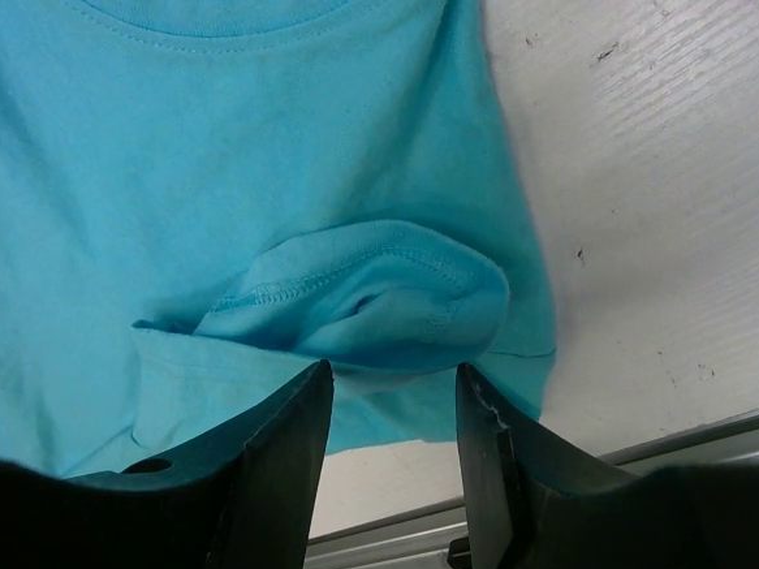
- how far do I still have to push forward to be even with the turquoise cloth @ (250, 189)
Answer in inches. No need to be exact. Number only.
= 2
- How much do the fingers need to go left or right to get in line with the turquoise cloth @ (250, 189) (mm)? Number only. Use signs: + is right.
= -45
